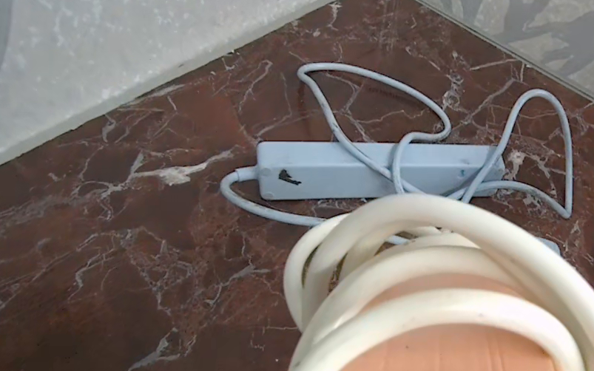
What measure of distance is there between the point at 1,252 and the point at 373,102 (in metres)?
0.351

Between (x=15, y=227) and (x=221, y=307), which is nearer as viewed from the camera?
(x=221, y=307)

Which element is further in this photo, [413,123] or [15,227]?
[413,123]

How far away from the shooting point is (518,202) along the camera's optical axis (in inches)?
18.78

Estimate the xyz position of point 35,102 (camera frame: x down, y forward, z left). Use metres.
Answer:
(-0.066, 0.546, 0.220)

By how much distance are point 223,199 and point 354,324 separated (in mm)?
385

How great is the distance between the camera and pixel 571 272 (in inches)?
3.71

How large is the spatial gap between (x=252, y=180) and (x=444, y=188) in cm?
17.8

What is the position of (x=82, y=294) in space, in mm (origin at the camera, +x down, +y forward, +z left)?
(77, 420, 147)

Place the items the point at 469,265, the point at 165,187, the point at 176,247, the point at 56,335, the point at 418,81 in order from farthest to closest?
the point at 418,81, the point at 165,187, the point at 176,247, the point at 56,335, the point at 469,265

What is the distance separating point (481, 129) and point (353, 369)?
50.2cm

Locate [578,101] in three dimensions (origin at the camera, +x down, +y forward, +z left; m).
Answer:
(-0.108, 0.594, -0.367)

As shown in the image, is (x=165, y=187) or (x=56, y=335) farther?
(x=165, y=187)

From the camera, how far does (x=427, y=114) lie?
22.28 inches

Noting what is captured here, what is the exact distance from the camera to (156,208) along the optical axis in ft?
1.560

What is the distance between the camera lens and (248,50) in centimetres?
62.8

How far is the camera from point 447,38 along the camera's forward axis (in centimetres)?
67.0

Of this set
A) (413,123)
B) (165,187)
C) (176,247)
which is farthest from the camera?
(413,123)

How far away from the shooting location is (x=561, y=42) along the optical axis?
0.684 m

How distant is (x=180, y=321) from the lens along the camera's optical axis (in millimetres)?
402

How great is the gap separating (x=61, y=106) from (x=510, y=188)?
43.1 centimetres

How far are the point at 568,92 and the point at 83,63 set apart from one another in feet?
1.799

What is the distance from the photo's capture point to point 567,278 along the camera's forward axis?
9.3 centimetres
